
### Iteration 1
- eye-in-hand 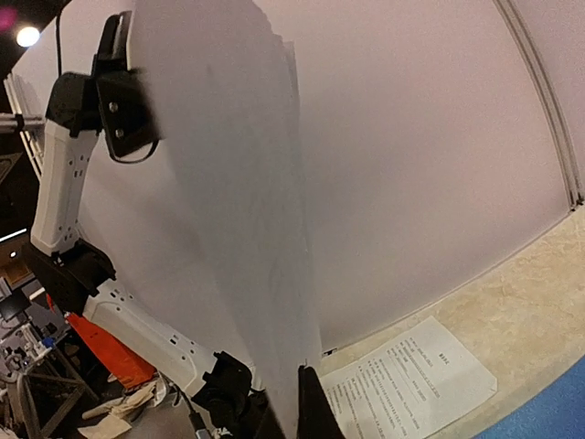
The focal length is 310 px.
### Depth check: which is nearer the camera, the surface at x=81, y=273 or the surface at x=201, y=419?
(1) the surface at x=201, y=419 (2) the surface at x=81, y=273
2

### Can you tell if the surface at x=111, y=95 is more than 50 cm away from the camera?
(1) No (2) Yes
1

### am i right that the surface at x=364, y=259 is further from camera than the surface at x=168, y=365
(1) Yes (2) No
1


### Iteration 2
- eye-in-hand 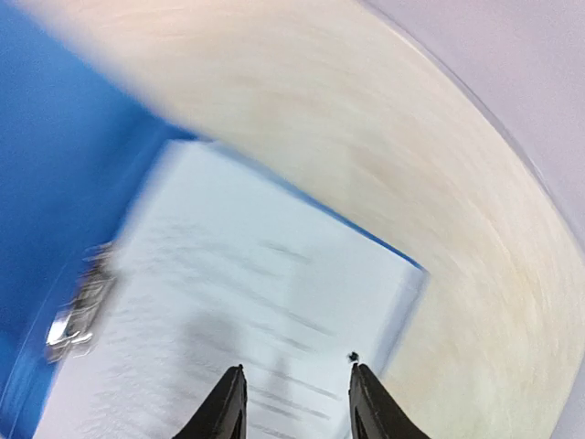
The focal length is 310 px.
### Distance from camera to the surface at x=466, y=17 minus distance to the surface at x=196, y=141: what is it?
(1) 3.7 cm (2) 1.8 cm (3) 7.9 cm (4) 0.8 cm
1

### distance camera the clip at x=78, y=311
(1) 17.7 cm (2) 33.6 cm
1

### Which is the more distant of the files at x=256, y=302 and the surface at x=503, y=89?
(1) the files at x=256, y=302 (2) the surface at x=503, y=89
2

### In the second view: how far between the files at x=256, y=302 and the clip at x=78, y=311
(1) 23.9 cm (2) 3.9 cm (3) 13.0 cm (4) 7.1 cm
3

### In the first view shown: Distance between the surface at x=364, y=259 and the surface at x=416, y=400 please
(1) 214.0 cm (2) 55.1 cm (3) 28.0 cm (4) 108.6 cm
3

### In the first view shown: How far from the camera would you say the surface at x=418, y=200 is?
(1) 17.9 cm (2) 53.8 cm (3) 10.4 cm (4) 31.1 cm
2

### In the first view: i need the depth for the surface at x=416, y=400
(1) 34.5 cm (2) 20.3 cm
1

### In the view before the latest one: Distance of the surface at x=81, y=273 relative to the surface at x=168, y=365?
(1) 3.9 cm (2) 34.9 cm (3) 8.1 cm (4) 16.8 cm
4

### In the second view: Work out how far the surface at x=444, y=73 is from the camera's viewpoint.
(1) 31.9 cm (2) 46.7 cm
1

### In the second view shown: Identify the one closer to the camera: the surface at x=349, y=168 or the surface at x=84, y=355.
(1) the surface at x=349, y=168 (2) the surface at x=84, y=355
2

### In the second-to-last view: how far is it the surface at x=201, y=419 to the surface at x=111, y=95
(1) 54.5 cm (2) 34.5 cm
1

